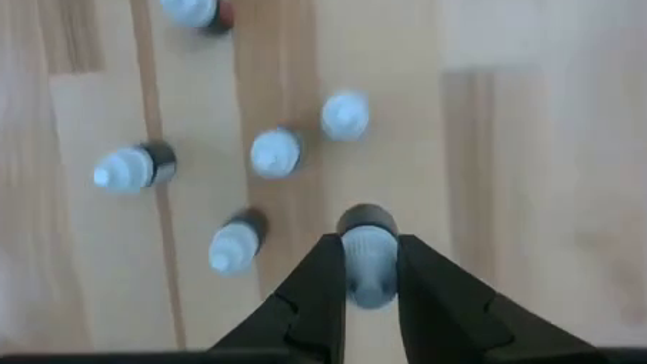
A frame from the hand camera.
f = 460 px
(1) distance from camera to the white-capped bottle at (364,257)? Tell me briefly.
Solution: The camera is 105 millimeters from the white-capped bottle at (364,257).
(2) The spot at pixel (180,96) is how far from the camera? Tell me briefly.
Solution: About 209 millimeters.
(3) I want to know how far the spot at pixel (410,127) is from the camera. Tell me briefly.
Solution: It's about 204 millimeters away.
